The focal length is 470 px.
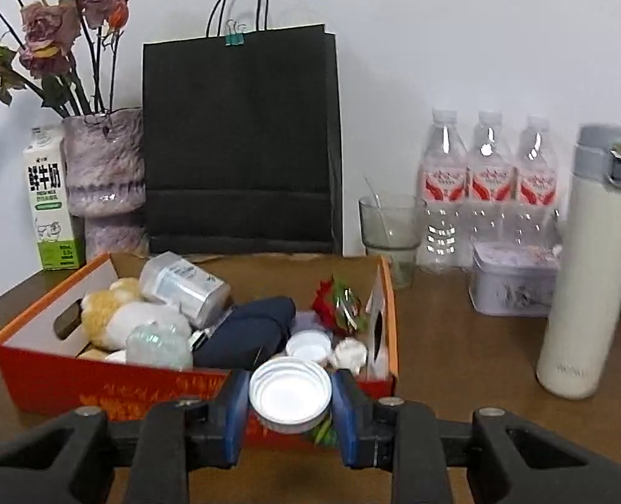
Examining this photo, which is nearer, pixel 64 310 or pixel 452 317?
pixel 64 310

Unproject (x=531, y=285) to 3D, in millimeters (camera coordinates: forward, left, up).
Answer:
(490, -254, -37)

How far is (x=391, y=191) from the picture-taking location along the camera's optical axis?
0.644 m

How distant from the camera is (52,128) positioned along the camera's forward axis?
0.625 m

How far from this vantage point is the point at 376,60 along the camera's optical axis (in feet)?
1.930

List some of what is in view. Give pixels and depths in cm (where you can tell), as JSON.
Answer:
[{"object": "cream thermos", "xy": [590, 258], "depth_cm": 31.6}, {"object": "small white-lidded jar", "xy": [289, 392], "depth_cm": 13.6}, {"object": "glass", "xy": [388, 233]}, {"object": "small tin", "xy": [511, 279], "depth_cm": 49.1}]

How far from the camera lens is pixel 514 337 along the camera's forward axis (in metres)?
0.458

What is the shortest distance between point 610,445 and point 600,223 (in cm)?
17.4

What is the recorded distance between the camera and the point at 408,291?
22.70 inches

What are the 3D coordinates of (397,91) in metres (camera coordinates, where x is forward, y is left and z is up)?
(0.597, -0.119, 0.218)

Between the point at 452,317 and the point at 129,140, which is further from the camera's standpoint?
the point at 129,140

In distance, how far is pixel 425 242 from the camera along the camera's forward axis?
61.4cm

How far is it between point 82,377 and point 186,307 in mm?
152

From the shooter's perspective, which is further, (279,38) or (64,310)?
(279,38)

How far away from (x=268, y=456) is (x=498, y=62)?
1.812 ft

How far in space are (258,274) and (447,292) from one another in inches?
9.44

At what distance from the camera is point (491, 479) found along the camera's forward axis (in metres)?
0.073

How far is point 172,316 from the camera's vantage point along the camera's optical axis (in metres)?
0.425
